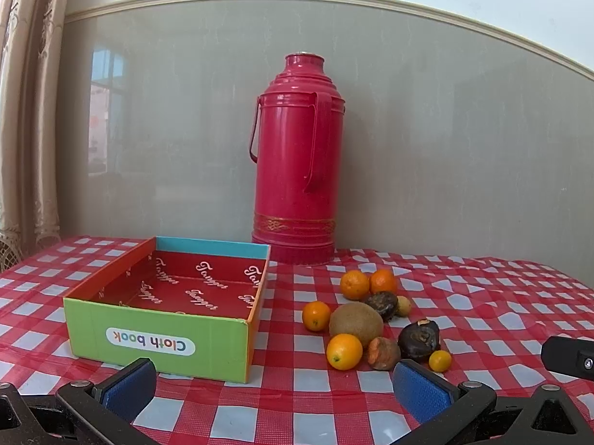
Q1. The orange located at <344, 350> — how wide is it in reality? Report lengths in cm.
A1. 3.0 cm wide.

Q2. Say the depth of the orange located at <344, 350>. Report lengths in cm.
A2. The depth is 28.0 cm.

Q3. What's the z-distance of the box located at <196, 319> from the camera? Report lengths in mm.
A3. The box located at <196, 319> sits about 243 mm away.

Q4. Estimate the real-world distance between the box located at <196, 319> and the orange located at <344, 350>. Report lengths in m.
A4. I get 0.118 m.

